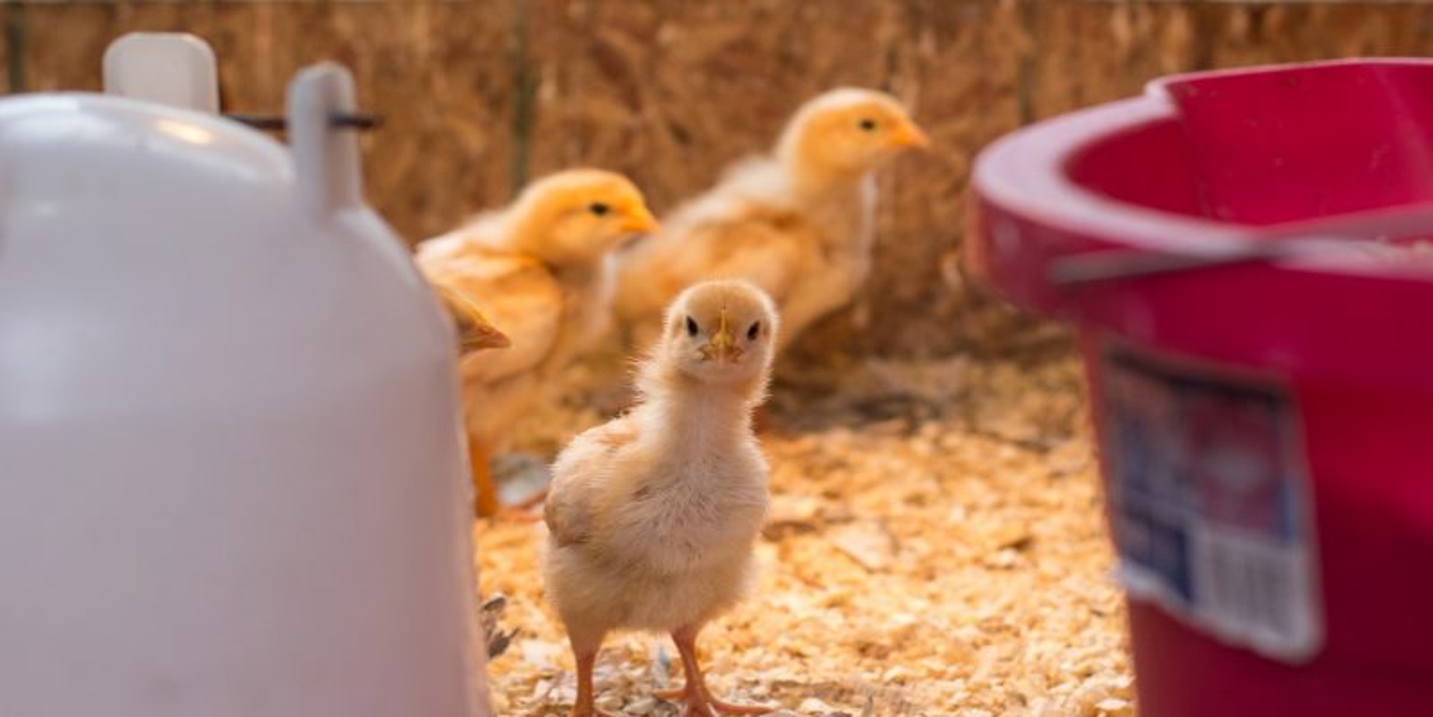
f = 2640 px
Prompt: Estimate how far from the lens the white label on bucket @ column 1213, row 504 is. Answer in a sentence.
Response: The white label on bucket @ column 1213, row 504 lies at roughly 23.3 in from the camera.

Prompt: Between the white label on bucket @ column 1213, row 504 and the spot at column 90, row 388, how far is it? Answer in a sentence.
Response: The distance separating the spot at column 90, row 388 and the white label on bucket @ column 1213, row 504 is roughly 10.6 in.

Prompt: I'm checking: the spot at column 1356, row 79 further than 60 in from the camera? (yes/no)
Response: no

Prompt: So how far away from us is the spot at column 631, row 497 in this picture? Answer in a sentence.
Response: The spot at column 631, row 497 has a depth from the camera of 34.3 in.

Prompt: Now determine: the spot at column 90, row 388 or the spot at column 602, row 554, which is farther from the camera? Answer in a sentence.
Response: For the spot at column 90, row 388 versus the spot at column 602, row 554, the deeper object is the spot at column 602, row 554.

